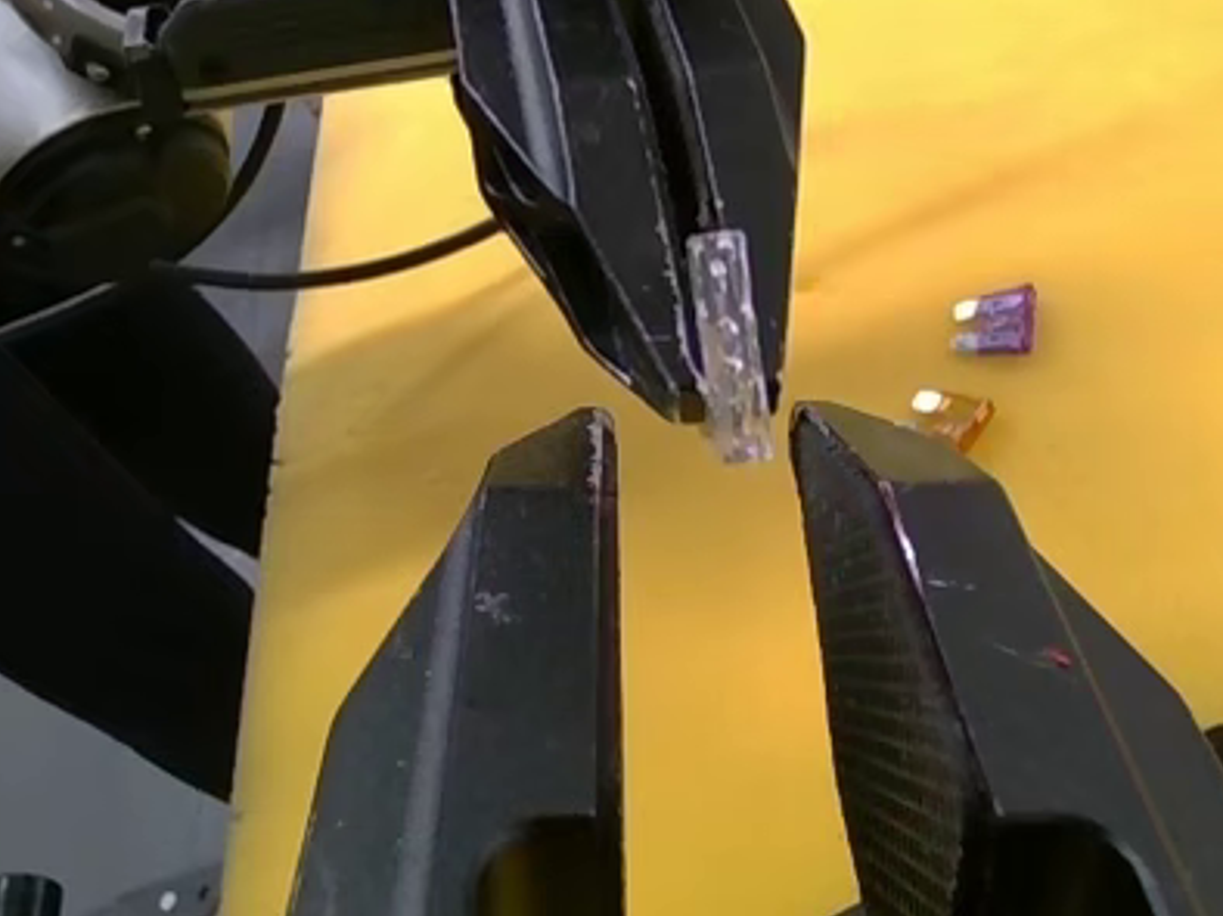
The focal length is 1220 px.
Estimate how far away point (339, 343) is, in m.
0.397
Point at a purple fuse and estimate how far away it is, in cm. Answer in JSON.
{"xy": [994, 318], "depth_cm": 27.6}
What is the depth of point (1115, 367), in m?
0.256
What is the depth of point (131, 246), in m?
0.322
